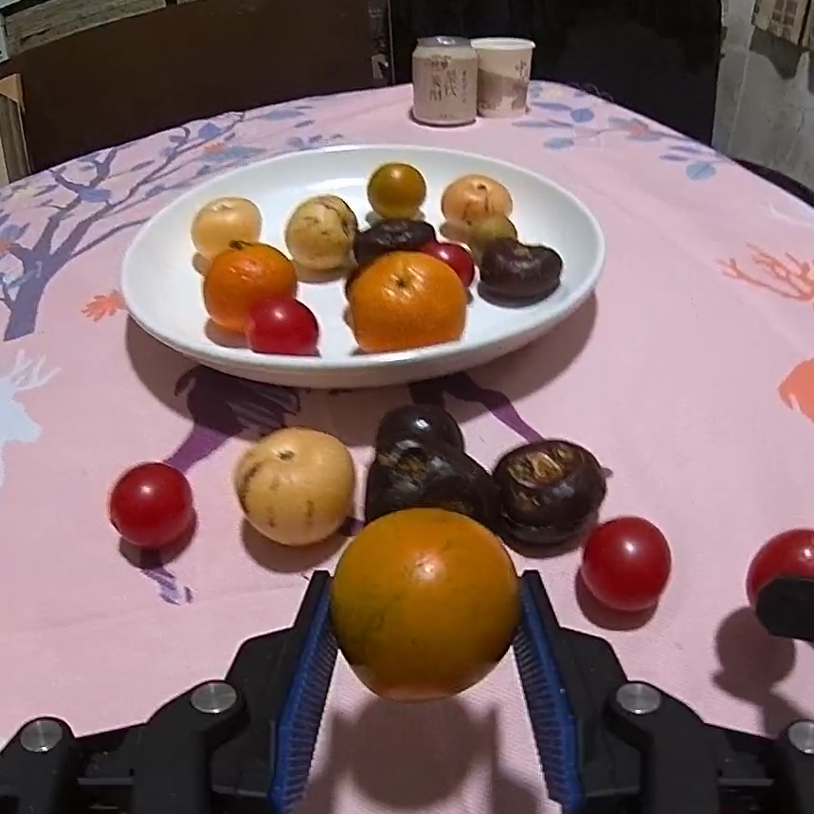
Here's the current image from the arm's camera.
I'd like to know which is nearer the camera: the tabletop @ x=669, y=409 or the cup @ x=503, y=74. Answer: The tabletop.
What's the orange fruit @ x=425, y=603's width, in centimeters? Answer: 3.7cm.
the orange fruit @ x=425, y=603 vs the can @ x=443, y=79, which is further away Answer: The can.
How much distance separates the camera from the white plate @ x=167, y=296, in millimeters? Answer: 279mm.
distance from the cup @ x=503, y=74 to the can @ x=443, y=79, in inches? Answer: 2.8in.
